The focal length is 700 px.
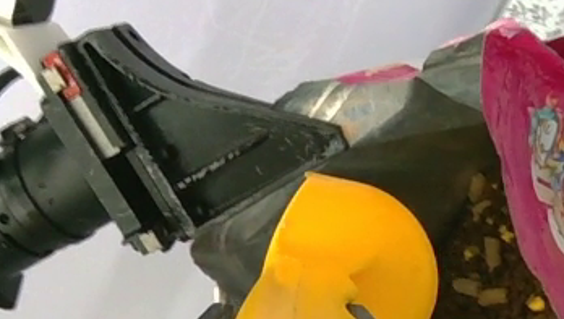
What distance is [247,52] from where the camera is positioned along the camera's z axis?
0.768 meters

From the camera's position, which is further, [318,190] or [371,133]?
[371,133]

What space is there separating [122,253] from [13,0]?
1.678 feet

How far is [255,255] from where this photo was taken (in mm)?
322

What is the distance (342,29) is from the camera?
0.795 meters

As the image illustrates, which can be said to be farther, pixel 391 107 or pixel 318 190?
pixel 391 107

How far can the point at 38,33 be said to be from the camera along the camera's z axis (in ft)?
1.040

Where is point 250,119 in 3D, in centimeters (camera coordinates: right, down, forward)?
(-1.4, -1.7, 31.8)

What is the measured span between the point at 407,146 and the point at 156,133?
0.375 feet

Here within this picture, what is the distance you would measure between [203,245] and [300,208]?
0.153m

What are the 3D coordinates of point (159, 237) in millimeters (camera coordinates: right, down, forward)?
(-54, 35, 308)

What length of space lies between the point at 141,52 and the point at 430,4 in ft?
1.822

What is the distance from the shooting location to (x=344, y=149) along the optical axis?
0.322m

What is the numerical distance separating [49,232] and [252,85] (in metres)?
0.471

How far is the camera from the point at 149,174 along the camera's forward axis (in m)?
0.311

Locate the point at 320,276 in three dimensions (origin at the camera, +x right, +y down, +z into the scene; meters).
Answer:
(0.009, 0.026, 0.156)

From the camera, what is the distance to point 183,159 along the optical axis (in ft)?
1.059

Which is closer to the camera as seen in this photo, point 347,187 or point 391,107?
point 347,187

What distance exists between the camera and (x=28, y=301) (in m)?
0.758

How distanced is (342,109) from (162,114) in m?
0.081

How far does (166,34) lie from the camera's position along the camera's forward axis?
0.737 metres
